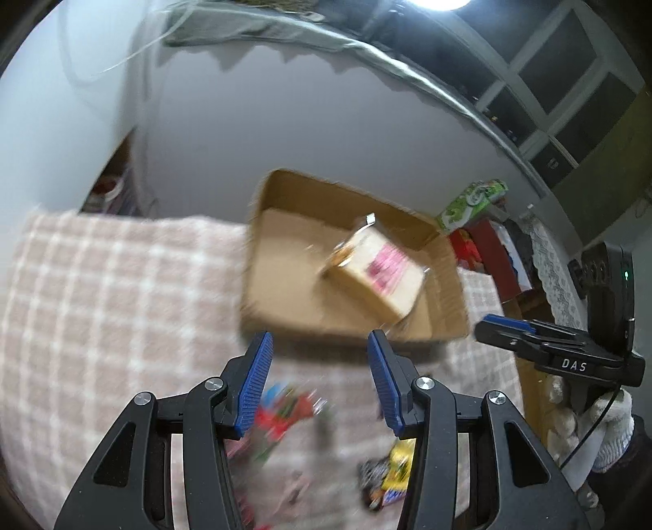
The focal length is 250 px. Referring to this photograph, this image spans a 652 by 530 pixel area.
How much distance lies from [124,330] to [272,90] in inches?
22.14

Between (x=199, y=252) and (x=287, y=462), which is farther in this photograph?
(x=199, y=252)

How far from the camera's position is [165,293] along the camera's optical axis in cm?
20.7

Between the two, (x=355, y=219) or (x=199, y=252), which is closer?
(x=199, y=252)

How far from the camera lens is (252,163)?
2.148 feet

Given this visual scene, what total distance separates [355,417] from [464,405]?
192mm

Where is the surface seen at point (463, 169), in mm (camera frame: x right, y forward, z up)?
(499, 728, 356)

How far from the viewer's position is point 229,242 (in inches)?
10.32

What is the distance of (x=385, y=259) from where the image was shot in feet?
0.92

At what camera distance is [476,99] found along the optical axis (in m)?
1.10

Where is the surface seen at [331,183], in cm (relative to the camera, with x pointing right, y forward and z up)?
(1.2, 27.9, 10.2)

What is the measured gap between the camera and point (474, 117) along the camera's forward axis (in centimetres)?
54.0

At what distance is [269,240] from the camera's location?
27.8cm

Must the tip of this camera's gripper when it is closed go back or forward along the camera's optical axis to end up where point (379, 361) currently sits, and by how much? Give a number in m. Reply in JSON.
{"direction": "back", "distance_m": 0.037}

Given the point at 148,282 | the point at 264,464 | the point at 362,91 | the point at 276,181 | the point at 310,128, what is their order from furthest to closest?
the point at 310,128
the point at 362,91
the point at 276,181
the point at 148,282
the point at 264,464

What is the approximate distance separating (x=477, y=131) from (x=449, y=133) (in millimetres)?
107

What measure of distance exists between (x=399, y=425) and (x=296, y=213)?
27.9 centimetres

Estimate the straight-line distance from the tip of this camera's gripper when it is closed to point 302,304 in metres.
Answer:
0.13

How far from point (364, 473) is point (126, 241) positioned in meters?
0.34

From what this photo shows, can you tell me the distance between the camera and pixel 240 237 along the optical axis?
0.27 m

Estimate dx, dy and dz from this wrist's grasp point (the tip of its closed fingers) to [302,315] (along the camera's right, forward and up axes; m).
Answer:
(-0.019, 0.119, -0.010)

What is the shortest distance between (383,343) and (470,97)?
176.5cm

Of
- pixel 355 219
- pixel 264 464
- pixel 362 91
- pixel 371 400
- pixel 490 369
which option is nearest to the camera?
pixel 264 464

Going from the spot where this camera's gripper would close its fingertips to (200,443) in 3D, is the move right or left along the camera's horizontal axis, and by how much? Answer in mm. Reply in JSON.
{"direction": "left", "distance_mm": 33}

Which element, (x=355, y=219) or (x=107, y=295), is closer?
(x=107, y=295)

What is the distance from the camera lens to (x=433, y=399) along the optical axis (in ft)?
0.21

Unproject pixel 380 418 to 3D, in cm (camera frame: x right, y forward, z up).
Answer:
(6.4, 23.2, -15.9)
